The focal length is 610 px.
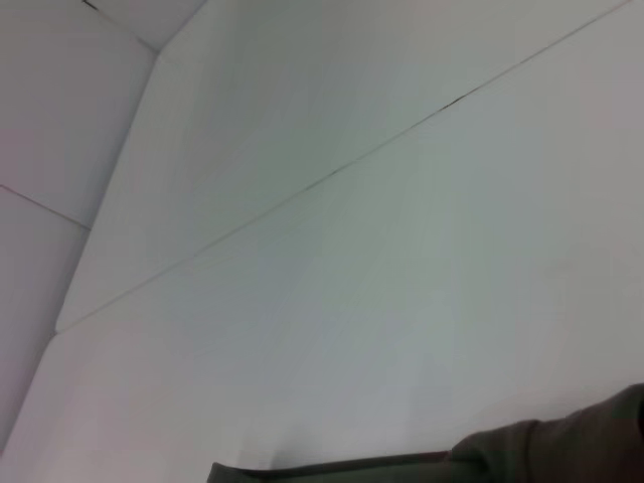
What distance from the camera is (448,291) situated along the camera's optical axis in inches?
12.73

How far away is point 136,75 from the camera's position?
1107mm

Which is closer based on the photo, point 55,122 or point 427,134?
point 427,134

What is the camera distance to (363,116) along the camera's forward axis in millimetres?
479

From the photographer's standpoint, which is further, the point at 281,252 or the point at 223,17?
the point at 223,17

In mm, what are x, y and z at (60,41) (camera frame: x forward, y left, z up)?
(1026, 445, 338)

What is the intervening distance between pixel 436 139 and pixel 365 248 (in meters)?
0.08

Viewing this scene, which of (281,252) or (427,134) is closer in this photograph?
(427,134)

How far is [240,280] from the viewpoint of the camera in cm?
51.0

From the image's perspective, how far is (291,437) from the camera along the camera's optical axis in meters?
0.36

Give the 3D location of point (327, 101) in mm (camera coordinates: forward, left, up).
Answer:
(540, 1, 127)

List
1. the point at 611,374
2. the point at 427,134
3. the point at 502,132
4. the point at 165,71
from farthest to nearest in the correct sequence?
the point at 165,71 → the point at 427,134 → the point at 502,132 → the point at 611,374

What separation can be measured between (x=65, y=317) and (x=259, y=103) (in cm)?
42.6

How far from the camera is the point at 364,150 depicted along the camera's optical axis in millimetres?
455

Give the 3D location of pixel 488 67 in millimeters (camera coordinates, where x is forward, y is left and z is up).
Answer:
(387, -101, 111)

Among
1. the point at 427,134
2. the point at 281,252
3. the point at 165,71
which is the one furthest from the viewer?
the point at 165,71

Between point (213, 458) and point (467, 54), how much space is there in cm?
32.2

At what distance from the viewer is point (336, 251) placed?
42.1cm

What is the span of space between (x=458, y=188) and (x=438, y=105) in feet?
0.27

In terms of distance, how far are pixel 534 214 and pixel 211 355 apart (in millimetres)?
286

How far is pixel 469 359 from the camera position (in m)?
0.29

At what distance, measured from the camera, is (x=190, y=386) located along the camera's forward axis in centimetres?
48.8

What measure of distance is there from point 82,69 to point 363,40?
683 millimetres
